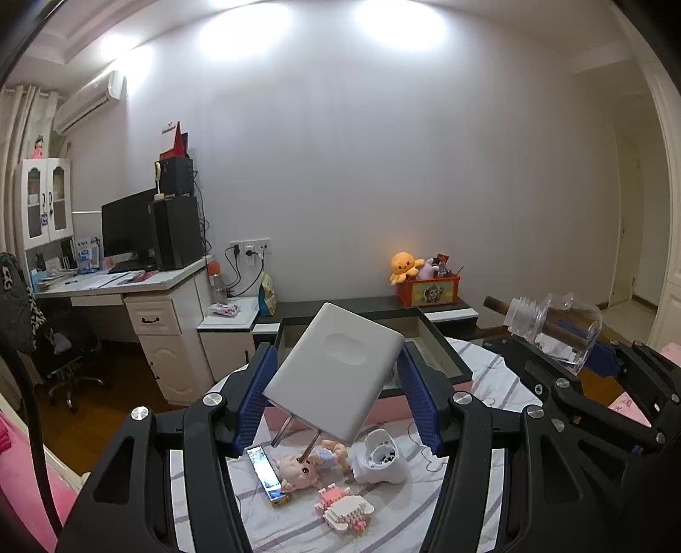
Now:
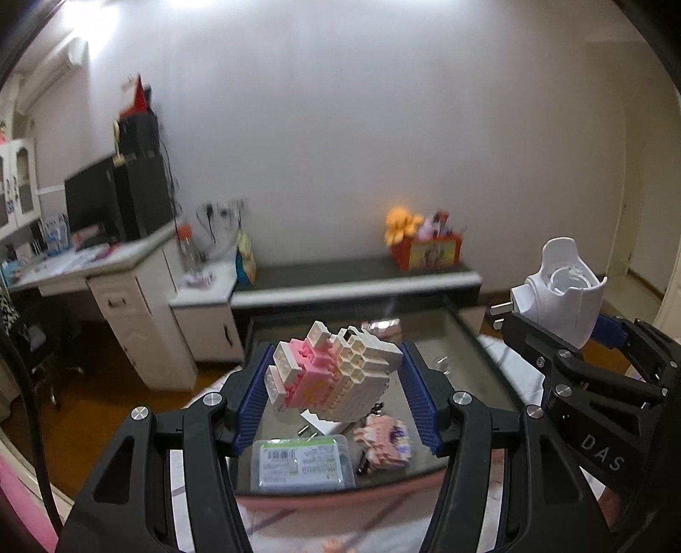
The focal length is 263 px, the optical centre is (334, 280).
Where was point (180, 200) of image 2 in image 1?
[210, 239]
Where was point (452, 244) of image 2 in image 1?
[450, 283]
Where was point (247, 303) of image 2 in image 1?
[267, 330]
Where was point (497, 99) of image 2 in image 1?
[491, 146]
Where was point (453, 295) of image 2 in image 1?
[452, 328]
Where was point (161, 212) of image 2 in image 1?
[194, 248]
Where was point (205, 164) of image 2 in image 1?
[234, 208]
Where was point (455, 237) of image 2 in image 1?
[453, 277]
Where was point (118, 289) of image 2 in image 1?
[153, 308]
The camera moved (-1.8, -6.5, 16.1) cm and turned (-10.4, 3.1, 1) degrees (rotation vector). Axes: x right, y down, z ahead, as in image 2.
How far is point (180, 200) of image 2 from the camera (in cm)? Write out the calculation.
Match in image 1: (210, 239)
Lens distortion: too large to triangulate
Depth ≈ 112.5 cm
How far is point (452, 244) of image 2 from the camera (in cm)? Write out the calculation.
Match in image 1: (450, 283)
Lens distortion: too large to triangulate
Depth ≈ 116.5 cm
